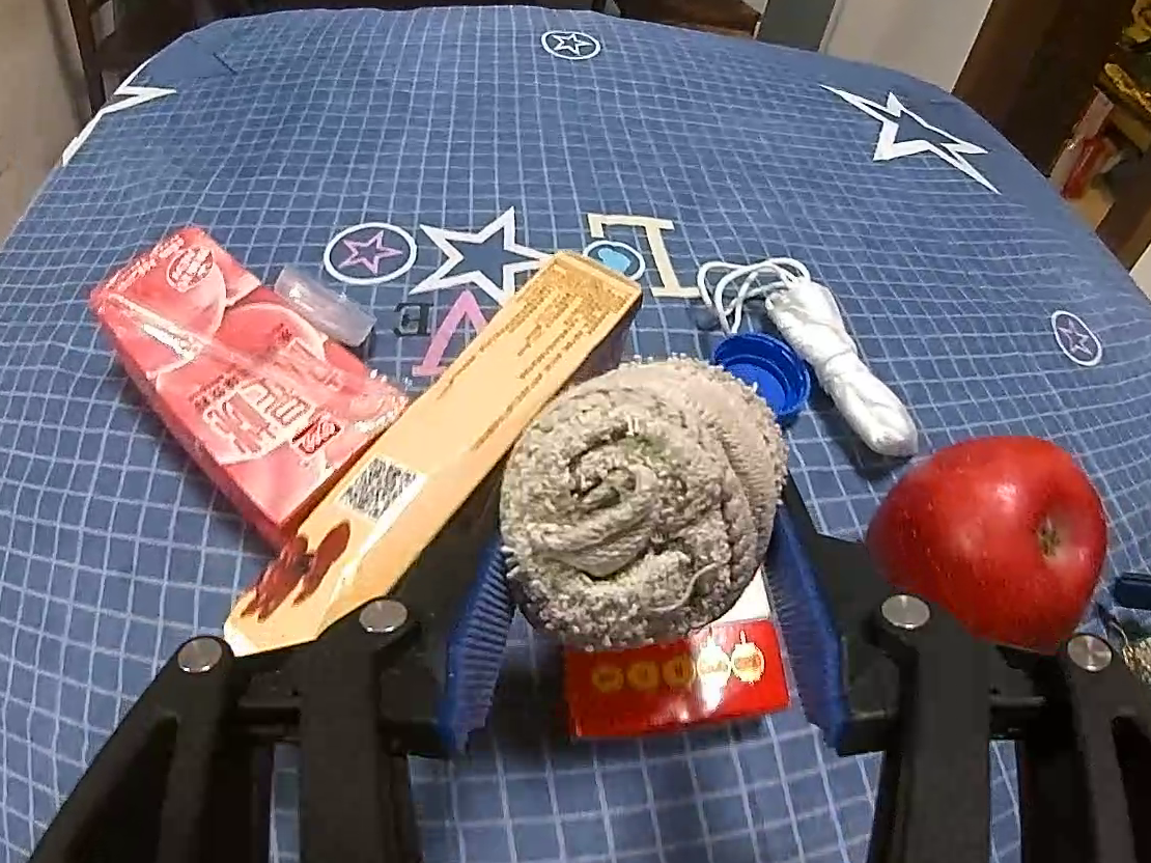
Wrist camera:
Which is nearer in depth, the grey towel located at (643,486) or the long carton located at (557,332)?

Between the long carton located at (557,332) and the grey towel located at (643,486), the nearer to the camera turns out to be the grey towel.

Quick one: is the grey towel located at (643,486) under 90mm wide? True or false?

True

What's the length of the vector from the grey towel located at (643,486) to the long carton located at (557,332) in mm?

The distance from the grey towel located at (643,486) to the long carton located at (557,332) is 79mm.

